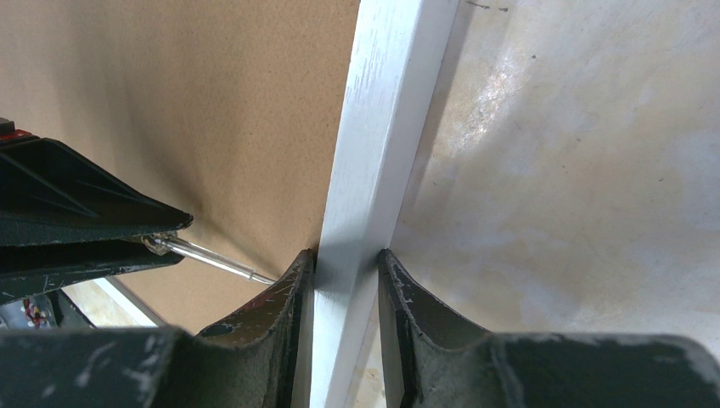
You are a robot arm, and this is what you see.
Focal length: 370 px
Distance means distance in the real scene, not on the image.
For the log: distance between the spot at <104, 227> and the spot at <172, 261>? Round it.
About 4 cm.
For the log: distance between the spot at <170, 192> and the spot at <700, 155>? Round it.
About 22 cm.
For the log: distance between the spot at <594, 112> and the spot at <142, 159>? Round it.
About 22 cm.
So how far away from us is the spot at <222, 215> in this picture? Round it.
Looks like 18 cm.
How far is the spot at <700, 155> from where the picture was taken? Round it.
Close to 9 cm.
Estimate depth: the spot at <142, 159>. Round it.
The spot at <142, 159> sits about 21 cm away.
